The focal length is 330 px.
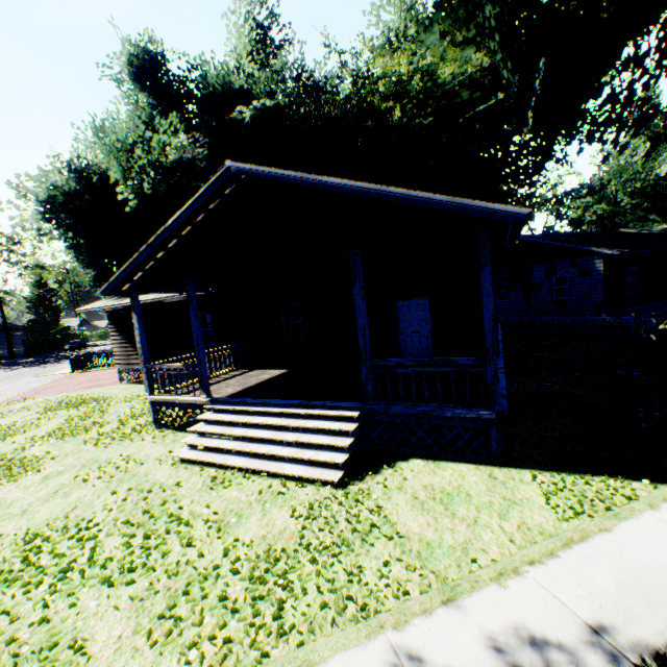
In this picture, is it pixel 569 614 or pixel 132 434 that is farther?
pixel 132 434

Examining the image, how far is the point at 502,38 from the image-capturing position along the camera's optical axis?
16.6 metres

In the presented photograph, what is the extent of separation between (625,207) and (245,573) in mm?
66573

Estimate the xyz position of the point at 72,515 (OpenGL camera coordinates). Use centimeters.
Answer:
(-486, -338, -621)

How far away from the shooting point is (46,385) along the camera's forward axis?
22.2 m

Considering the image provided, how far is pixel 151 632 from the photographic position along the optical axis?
3668mm

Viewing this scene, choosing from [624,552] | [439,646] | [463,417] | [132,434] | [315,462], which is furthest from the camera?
[132,434]

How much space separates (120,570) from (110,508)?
1.99 meters

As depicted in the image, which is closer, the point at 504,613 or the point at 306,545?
the point at 504,613

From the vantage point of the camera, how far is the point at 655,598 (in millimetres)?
3359

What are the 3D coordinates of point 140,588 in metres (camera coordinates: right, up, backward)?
(-2.51, -3.31, -4.33)

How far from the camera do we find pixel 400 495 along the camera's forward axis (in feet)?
18.7

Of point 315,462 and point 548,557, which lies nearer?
point 548,557

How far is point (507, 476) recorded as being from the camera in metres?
5.93

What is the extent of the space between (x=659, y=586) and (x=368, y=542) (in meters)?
3.17

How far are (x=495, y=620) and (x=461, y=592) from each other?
0.40 m

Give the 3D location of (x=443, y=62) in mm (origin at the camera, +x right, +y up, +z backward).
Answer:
(5852, 14450, -17750)

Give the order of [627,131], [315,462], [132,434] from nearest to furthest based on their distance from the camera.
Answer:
[315,462]
[132,434]
[627,131]

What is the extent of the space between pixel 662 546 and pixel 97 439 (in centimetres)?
1267

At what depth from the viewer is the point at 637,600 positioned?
3.36 meters

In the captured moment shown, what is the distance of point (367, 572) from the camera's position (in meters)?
4.18

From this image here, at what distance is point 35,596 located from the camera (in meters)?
4.38

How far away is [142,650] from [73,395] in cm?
1839
